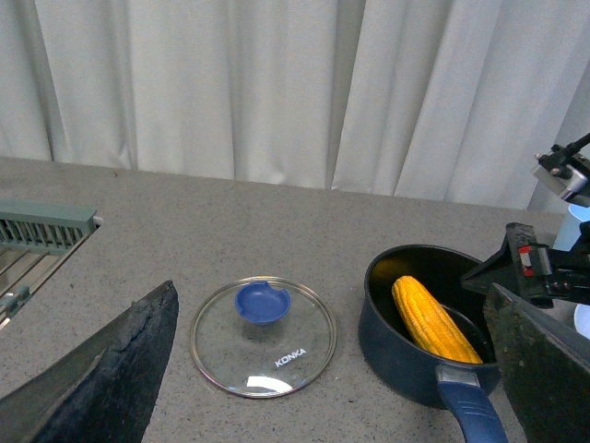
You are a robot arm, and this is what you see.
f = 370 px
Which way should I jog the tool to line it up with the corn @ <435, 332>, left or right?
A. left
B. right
B
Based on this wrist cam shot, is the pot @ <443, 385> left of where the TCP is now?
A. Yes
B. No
B
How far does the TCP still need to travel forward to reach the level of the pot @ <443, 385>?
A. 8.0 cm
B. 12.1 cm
B
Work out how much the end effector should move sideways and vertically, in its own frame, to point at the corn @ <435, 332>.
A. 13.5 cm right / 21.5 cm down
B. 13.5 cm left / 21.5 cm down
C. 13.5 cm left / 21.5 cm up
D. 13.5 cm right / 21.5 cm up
A
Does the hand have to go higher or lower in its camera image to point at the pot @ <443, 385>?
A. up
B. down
B
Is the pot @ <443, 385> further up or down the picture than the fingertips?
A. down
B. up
A
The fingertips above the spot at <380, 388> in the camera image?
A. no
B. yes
B
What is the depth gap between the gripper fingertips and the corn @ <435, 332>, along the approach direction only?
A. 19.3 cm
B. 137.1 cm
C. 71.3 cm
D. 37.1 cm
A
